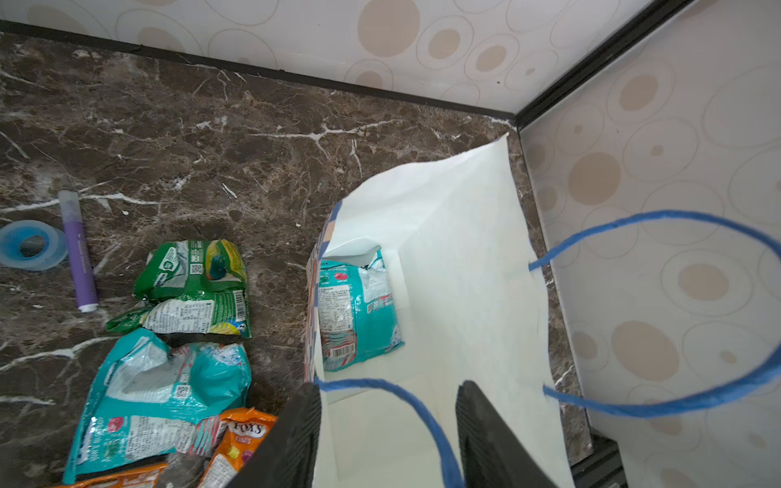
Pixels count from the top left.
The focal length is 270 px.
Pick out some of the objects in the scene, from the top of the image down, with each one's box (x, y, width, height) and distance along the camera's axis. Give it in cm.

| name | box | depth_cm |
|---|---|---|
| purple marker | [58, 191, 40, 122] | 30.5 |
| green snack packet | [106, 240, 145, 98] | 29.5 |
| teal snack packet | [317, 251, 87, 120] | 36.9 |
| teal snack packet | [63, 329, 188, 155] | 27.1 |
| orange snack packet | [198, 408, 79, 80] | 30.3 |

